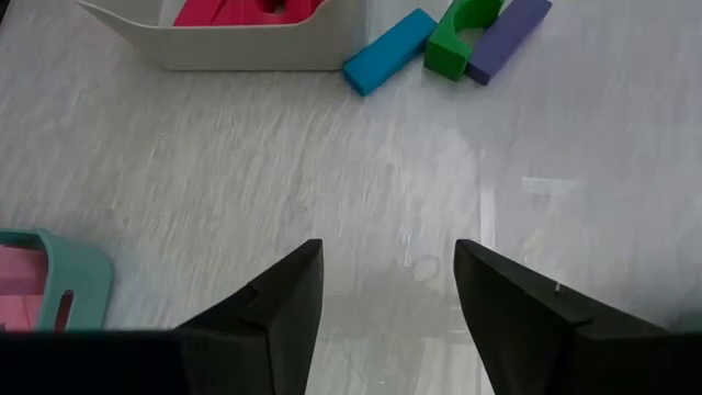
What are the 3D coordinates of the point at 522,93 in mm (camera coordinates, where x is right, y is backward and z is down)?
(125, -259, -75)

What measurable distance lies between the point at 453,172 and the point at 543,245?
0.075 meters

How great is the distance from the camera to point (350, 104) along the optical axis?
271mm

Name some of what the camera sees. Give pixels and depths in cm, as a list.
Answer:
- blue block (389, 51): 26.1 cm

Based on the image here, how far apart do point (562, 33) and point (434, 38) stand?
4.19 inches

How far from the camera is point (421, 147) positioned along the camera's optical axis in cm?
25.7

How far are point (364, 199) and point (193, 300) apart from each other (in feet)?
0.453

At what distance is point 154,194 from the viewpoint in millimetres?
270

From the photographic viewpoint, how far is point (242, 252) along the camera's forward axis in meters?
0.252

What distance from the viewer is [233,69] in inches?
11.23

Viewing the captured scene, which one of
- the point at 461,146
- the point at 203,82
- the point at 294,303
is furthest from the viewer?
the point at 203,82

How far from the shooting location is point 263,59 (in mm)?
269

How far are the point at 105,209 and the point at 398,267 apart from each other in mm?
225

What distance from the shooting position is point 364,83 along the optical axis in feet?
0.845

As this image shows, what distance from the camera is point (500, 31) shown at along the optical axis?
0.840 ft

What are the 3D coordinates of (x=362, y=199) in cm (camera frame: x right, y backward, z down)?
(0.8, -25.3, 0.2)

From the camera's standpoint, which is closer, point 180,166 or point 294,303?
point 294,303

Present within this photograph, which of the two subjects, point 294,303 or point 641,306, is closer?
point 294,303
